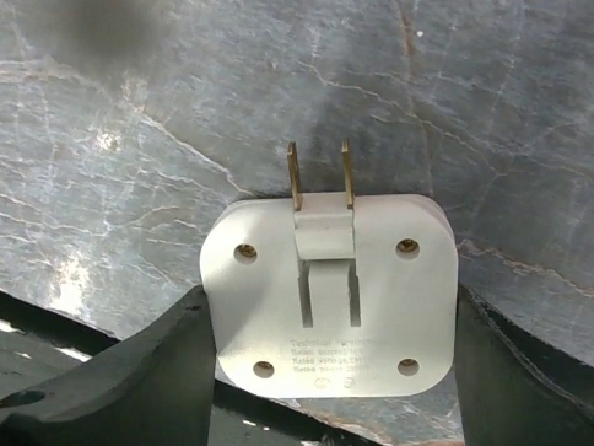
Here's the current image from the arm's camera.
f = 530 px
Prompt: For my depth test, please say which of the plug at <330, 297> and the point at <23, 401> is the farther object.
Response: plug at <330, 297>

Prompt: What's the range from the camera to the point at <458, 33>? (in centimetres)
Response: 12.0

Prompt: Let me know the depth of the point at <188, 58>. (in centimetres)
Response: 13.1

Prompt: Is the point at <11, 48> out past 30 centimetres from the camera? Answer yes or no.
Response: no

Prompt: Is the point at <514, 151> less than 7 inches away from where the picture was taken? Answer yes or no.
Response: yes

